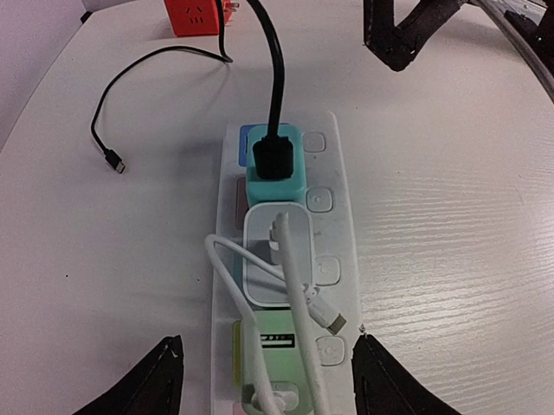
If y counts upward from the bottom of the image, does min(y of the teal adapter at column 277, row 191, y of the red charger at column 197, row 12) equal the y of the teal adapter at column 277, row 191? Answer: yes
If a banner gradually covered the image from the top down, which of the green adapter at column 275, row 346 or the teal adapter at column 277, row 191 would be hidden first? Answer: the teal adapter
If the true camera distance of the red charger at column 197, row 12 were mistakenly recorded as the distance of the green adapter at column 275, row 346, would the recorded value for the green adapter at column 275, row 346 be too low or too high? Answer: too high
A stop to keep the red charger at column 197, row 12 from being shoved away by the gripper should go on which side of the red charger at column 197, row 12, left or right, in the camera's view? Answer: left
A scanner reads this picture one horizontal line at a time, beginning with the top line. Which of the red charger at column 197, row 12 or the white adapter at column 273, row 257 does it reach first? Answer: the red charger
